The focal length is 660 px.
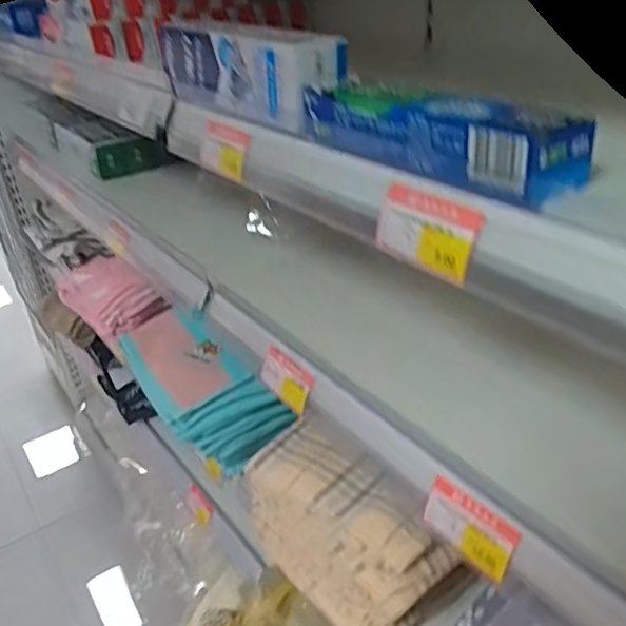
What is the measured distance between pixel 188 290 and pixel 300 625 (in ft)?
1.70

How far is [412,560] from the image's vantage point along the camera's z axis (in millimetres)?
519

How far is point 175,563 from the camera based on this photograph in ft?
3.87

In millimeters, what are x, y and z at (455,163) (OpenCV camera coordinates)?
(73, -76, 337)

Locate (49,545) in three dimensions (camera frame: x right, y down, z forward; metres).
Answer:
(-0.599, 0.527, 1.497)

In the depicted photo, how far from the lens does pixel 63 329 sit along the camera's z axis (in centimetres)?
148.4

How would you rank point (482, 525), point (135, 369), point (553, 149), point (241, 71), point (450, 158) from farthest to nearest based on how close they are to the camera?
point (135, 369)
point (241, 71)
point (482, 525)
point (450, 158)
point (553, 149)

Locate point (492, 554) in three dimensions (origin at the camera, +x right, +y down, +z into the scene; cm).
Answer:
(11.2, 15.0, 41.1)

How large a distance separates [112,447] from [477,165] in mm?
1184

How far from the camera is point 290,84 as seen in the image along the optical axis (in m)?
0.44

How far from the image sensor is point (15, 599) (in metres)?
1.49

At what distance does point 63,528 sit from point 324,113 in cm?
137.1

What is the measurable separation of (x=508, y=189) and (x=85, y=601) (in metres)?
1.50

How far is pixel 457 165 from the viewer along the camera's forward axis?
336 mm

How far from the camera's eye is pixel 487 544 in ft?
1.36

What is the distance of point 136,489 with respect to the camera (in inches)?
51.60

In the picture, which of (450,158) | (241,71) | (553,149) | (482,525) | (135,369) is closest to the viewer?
(553,149)

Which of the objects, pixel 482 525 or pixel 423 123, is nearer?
pixel 423 123

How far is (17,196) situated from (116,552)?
2.671 feet

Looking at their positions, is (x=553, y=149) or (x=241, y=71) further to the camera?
(x=241, y=71)

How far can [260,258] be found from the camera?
2.500 feet

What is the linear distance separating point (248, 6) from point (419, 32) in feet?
0.78

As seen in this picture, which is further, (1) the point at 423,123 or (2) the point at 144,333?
(2) the point at 144,333
